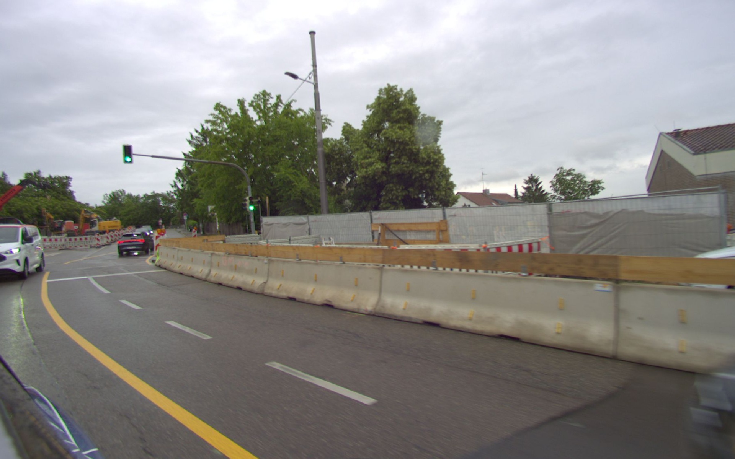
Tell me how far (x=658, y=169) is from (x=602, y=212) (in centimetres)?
1704

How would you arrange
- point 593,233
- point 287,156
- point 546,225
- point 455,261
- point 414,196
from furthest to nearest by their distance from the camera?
1. point 287,156
2. point 414,196
3. point 546,225
4. point 593,233
5. point 455,261

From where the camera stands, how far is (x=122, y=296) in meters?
8.69

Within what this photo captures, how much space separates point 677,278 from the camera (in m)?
4.15

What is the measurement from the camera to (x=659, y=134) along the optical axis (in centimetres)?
2004

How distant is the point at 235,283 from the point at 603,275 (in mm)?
8295

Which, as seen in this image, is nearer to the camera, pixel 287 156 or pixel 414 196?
pixel 414 196

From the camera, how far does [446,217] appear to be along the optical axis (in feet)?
42.0

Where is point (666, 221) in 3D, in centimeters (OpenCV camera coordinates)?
(664, -15, 833)

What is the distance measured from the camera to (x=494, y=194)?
7490cm

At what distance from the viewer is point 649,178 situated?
24050 mm

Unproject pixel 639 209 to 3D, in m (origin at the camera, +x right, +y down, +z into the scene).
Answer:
(6.28, -0.41, 8.64)

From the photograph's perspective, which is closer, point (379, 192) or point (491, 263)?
point (491, 263)

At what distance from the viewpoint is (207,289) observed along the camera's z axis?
38.4 ft

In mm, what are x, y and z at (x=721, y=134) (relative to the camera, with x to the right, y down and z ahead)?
(16223, -4098, 17210)

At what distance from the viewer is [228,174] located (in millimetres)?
28303

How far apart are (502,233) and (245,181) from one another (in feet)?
68.9

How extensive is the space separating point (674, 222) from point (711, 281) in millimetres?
5394

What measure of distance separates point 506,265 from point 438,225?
25.1ft

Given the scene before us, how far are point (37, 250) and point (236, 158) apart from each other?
17.5 metres

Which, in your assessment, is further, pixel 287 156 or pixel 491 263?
pixel 287 156

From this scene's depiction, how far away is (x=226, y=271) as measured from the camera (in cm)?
1066

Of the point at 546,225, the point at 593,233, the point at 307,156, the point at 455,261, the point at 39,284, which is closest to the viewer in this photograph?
the point at 455,261
